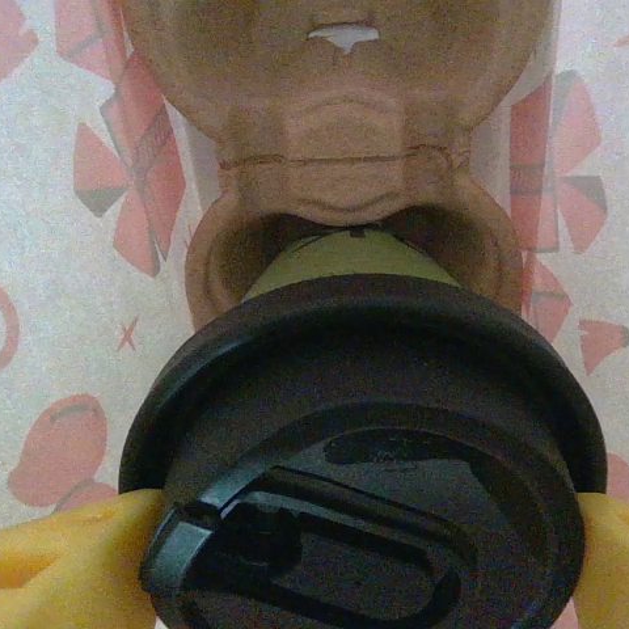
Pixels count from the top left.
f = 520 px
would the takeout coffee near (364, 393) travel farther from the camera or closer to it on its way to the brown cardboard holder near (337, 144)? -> farther
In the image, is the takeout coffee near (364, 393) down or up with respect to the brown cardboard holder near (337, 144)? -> down
